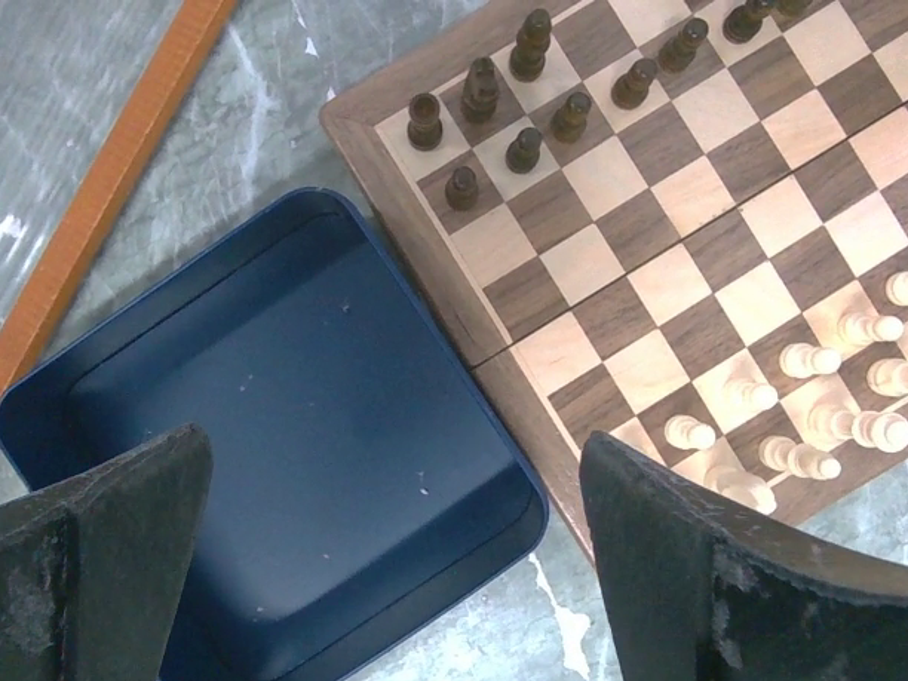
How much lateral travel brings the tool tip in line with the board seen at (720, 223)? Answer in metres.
Right by 0.146 metres

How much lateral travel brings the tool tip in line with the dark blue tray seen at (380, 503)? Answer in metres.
Left by 0.014 metres

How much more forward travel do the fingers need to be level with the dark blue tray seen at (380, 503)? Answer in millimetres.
68 millimetres

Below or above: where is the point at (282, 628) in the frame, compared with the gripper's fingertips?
Below

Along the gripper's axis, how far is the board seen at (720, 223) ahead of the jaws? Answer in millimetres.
160 millimetres

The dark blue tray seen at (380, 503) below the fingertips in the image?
Yes

